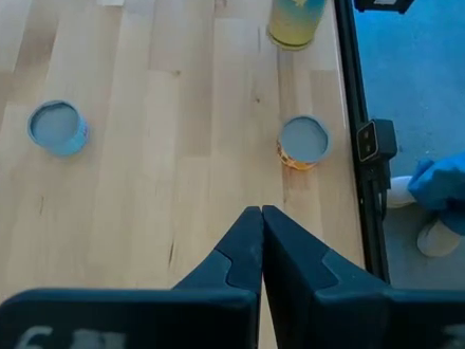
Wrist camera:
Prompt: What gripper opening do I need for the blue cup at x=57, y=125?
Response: roughly 7.3 cm

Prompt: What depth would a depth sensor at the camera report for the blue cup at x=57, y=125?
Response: roughly 43.3 cm

